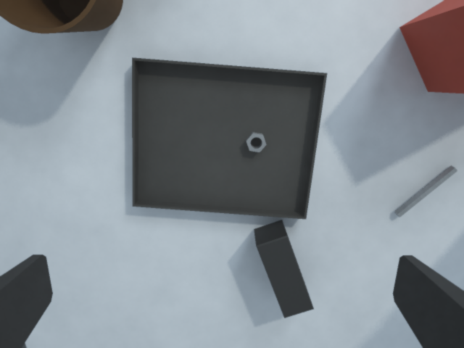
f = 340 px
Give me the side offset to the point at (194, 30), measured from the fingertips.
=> Left by 26 mm.
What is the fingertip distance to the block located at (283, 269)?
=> 212 mm.
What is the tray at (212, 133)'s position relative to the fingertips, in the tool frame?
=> Left by 12 mm; up by 4 mm; forward by 214 mm.
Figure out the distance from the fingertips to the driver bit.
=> 281 mm.
